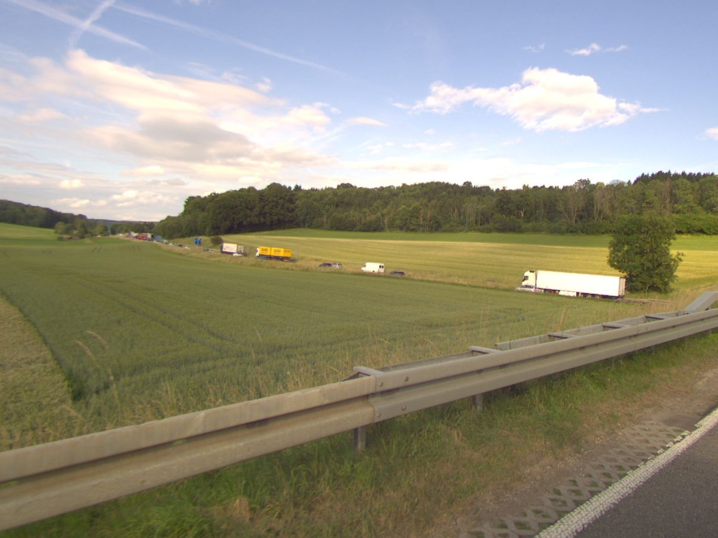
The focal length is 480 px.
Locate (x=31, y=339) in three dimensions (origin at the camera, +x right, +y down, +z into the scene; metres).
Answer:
(-18.95, 3.94, 29.19)

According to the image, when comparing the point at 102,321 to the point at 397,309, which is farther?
the point at 397,309

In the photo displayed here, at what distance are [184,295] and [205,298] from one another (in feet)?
8.71

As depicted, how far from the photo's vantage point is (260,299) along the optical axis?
52879mm

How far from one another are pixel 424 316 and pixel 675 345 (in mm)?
37953

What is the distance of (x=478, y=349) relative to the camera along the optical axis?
29.3 meters

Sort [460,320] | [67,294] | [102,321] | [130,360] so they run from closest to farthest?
1. [130,360]
2. [102,321]
3. [460,320]
4. [67,294]

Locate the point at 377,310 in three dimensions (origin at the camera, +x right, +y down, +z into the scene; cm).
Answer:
(195, 405, 4828)

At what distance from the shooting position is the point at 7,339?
28.6 metres

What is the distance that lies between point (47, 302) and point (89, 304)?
3.15 meters

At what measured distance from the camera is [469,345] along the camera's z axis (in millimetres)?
30606

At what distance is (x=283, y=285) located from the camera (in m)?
68.5

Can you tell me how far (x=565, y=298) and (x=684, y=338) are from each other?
198ft

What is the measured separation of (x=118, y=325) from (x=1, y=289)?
26.0 metres

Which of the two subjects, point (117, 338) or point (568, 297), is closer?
point (117, 338)

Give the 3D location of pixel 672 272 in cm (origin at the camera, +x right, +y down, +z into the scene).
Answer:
(5072, 58, 7447)

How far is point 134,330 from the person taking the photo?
30.9m

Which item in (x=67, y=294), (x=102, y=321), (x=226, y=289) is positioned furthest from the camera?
(x=226, y=289)

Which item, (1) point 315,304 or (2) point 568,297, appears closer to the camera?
(1) point 315,304

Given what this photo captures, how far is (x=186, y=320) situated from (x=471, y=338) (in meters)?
20.9

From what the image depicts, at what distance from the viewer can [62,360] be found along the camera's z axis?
25.2 m

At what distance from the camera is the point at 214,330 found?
32.8m

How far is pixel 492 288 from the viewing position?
252 feet
